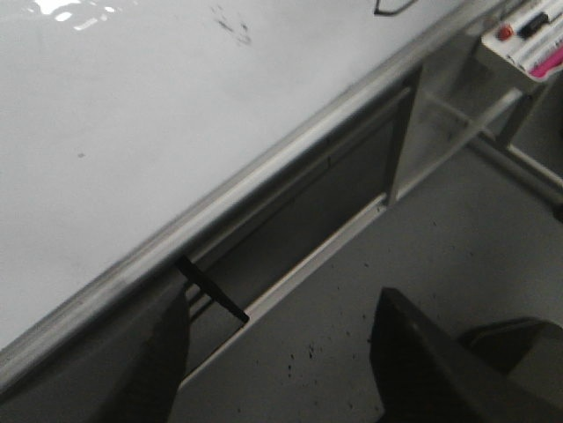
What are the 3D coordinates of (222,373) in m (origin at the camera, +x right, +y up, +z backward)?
(-0.147, -0.439, -1.070)

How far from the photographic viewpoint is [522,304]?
1055mm

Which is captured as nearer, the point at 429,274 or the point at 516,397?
the point at 516,397

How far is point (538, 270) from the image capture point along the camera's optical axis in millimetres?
1083

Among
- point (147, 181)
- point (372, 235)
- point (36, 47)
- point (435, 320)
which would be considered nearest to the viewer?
point (36, 47)

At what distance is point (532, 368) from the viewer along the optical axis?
0.76 metres

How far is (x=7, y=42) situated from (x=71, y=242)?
11.2 centimetres

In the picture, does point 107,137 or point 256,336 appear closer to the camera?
point 107,137

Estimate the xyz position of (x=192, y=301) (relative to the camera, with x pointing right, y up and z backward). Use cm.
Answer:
(-9.3, -11.2, -45.0)

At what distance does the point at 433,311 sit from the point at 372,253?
20.3 cm

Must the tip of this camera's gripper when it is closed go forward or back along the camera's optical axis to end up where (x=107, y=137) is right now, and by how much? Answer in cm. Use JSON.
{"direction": "forward", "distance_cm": 13.2}

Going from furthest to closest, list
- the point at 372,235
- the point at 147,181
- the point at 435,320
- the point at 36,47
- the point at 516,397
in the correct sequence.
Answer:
the point at 372,235
the point at 435,320
the point at 147,181
the point at 36,47
the point at 516,397

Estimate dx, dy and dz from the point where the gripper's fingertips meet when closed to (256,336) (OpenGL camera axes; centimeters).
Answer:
(-6.4, -32.6, -98.2)

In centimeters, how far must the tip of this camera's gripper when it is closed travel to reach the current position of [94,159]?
17.8

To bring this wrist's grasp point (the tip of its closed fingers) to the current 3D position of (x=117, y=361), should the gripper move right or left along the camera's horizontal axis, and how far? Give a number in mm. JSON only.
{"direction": "left", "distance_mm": 28}

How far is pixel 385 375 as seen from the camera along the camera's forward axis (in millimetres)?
104

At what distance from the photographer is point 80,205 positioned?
253 millimetres

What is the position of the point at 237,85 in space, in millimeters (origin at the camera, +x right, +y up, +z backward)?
(-29, 68, -276)

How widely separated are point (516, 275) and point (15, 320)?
1117 mm

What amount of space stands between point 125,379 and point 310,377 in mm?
1060

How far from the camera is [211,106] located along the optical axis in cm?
27.2

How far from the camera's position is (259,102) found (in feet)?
0.94

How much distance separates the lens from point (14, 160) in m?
0.23

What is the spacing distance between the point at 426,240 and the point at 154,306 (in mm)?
1139

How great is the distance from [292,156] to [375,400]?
2.901ft

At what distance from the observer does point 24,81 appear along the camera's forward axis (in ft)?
0.72

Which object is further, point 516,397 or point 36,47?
point 36,47
